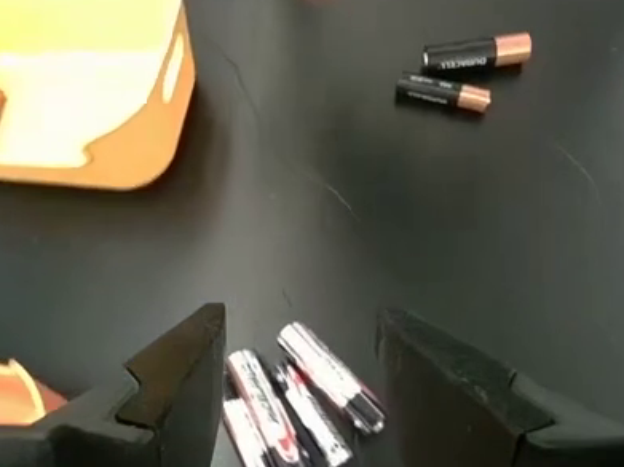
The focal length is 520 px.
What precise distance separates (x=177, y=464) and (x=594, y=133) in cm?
26.1

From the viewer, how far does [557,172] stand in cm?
25.4

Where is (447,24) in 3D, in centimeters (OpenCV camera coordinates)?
(7.3, -11.5, 29.5)

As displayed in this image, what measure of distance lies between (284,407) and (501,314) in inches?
3.94

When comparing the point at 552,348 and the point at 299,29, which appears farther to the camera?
the point at 299,29

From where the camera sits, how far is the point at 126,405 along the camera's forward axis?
0.061 m

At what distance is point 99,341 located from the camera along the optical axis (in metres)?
0.231

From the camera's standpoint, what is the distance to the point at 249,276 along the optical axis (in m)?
0.241

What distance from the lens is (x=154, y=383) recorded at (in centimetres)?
6.7

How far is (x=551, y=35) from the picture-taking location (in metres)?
0.289

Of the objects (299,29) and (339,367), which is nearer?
(339,367)

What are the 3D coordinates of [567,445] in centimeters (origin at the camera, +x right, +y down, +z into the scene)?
(2.6, 2.2, 5.6)

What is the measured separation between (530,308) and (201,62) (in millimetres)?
214

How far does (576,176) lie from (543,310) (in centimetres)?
6.8

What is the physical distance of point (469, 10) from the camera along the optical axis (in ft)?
0.982

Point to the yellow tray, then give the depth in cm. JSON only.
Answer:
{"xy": [27, 62], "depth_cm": 29.5}

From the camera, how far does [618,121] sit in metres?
0.265
